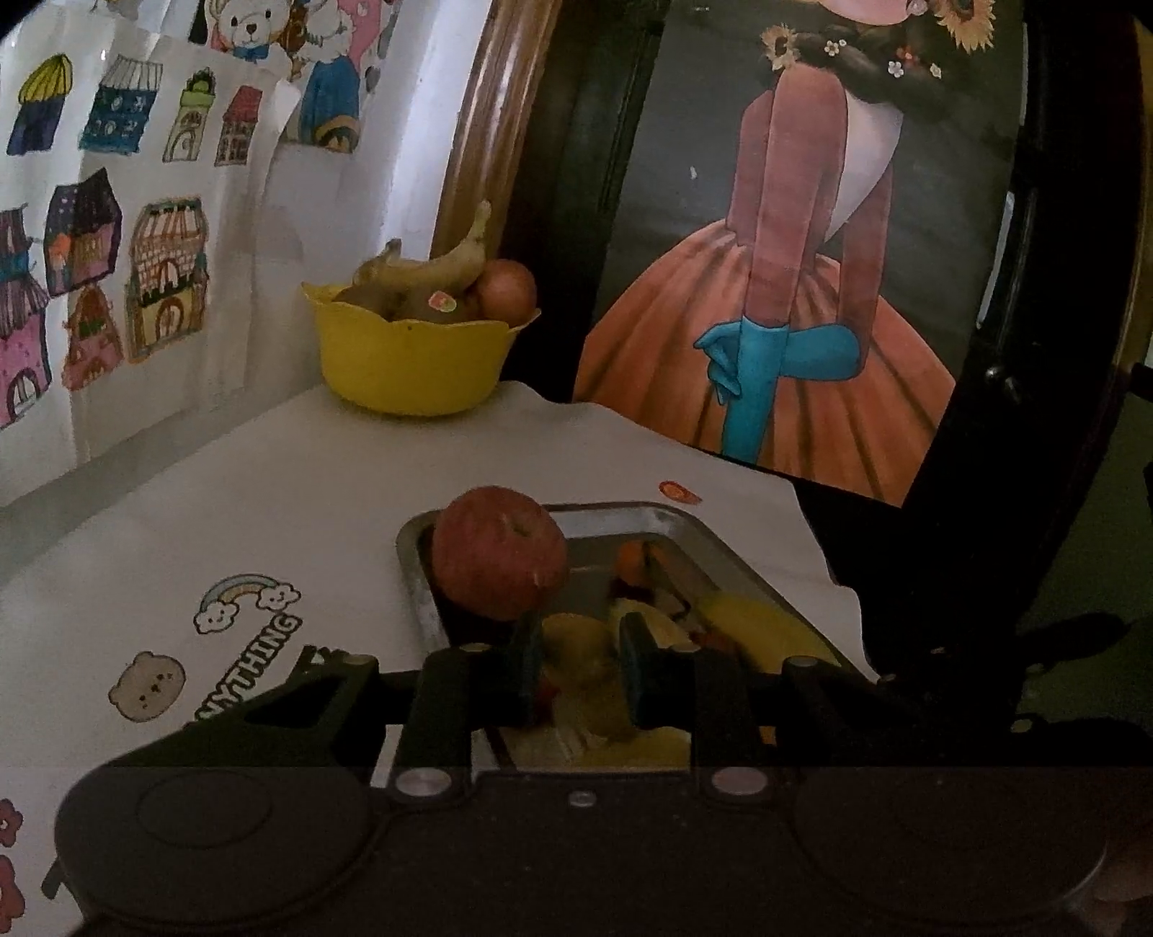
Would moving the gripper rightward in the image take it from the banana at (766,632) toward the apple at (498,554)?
no

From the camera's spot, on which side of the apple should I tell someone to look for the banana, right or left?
right

